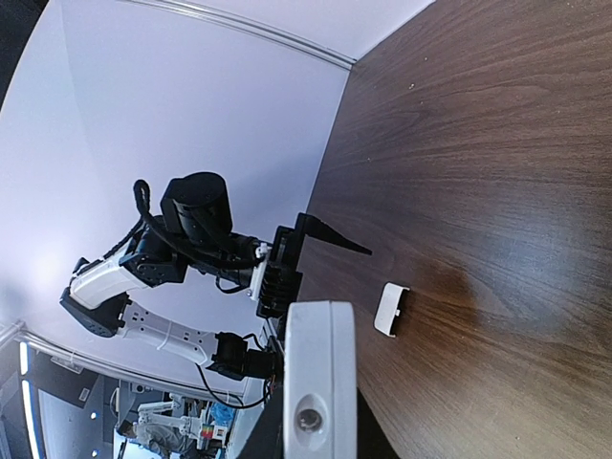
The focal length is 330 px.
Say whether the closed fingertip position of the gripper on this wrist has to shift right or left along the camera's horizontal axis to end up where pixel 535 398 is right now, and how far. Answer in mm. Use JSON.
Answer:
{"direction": "right", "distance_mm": 146}

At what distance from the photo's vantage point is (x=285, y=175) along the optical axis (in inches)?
32.39

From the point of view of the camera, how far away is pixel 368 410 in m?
0.074

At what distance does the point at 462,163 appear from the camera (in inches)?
11.83

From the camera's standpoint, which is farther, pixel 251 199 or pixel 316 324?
pixel 251 199

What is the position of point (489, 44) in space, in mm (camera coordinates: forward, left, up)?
(288, -202, 207)

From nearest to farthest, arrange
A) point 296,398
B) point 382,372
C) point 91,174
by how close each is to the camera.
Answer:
point 296,398 → point 382,372 → point 91,174

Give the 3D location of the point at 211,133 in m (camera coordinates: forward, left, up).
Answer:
(0.766, 0.248, 0.236)

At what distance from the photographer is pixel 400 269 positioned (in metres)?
0.359

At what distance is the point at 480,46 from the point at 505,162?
16.7 centimetres

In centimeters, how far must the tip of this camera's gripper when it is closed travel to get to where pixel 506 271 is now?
19.7

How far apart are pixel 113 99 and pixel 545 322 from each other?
36.57 inches

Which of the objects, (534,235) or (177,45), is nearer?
(534,235)

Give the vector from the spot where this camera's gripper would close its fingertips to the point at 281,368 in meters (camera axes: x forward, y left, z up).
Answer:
(0.527, 0.061, -0.233)

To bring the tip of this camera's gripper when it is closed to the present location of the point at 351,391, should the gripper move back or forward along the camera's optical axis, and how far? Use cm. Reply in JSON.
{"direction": "back", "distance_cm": 3.1}

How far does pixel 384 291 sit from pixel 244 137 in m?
0.582

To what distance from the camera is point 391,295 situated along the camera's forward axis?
1.128 ft

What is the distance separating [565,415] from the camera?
0.131 m

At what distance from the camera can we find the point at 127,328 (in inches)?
19.41

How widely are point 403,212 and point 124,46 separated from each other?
2.681 ft

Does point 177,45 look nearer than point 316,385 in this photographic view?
No

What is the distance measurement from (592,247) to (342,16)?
702 millimetres

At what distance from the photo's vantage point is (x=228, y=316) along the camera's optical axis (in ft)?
2.756

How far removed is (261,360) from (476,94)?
614 millimetres

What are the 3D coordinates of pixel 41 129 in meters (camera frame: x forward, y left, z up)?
(0.637, 0.726, 0.264)

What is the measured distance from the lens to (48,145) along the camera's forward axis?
0.649 metres

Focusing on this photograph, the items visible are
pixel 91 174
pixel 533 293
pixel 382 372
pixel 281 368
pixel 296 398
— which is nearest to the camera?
pixel 296 398
